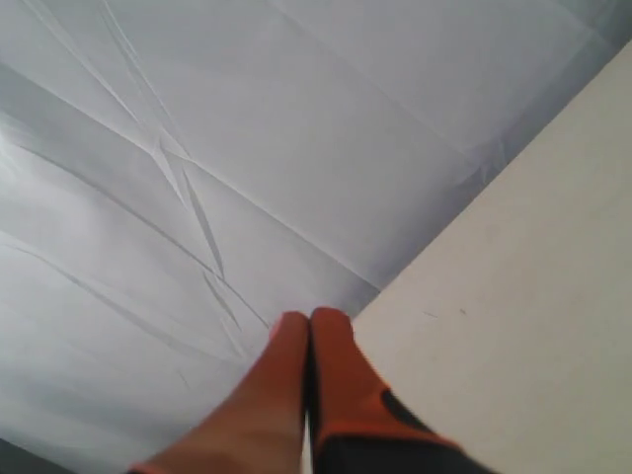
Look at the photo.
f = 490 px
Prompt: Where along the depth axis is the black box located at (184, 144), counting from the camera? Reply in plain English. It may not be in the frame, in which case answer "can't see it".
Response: can't see it

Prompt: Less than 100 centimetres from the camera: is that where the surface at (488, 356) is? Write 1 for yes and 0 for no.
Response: 1

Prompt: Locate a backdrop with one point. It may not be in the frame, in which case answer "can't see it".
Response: (198, 148)

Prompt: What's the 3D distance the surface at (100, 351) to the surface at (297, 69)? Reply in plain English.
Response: A string stretched from the surface at (100, 351) to the surface at (297, 69) would measure 54.7 centimetres.

